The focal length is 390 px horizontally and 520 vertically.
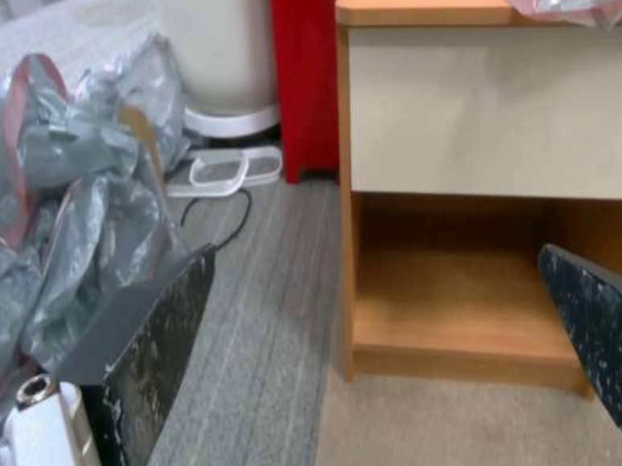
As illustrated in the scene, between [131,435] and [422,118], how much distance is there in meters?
0.40

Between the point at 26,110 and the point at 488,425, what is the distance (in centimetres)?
82.1

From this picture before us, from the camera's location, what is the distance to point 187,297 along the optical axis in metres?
0.11

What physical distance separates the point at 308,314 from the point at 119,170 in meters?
0.40

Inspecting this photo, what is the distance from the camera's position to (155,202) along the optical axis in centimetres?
75.5

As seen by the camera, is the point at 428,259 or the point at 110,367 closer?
the point at 110,367

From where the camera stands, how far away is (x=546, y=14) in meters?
0.32

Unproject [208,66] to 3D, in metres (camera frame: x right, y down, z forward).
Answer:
(-0.267, -0.326, 1.053)

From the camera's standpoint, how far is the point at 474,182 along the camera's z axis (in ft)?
1.47

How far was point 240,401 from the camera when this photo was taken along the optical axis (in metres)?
0.64

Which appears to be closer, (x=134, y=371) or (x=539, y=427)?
(x=134, y=371)

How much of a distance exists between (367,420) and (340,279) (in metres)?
0.26

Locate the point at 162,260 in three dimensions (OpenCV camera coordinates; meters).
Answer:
(-0.293, 0.042, 0.796)

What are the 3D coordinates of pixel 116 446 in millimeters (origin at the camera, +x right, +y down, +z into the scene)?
(-39, 32, 80)

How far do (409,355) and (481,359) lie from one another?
109 mm

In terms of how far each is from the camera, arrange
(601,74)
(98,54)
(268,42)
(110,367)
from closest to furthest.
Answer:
(110,367) < (601,74) < (268,42) < (98,54)

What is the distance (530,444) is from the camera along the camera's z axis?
54.2 centimetres

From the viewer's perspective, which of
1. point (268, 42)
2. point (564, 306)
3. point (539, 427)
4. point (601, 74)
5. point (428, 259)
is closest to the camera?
point (564, 306)

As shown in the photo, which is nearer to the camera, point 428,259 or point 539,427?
point 539,427

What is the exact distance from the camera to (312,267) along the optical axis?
83.7cm

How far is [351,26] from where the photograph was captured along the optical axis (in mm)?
393

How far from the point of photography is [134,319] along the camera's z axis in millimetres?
91

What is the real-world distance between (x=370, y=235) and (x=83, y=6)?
9.695 feet
